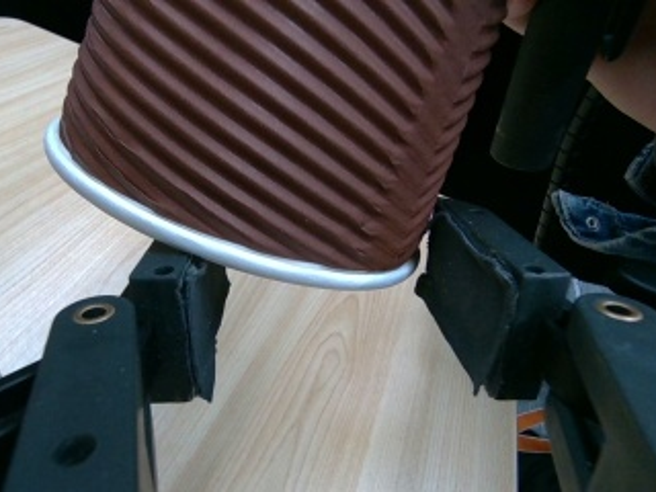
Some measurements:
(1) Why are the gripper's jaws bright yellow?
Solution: They aren't yellow; they are black.
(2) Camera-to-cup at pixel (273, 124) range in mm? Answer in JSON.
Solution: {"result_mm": 75}
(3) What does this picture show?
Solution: A ridged brown cup with a pale rim is held upside down between the two black jaws of a gripper, above a light wood-grain surface.
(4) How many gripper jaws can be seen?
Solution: Two
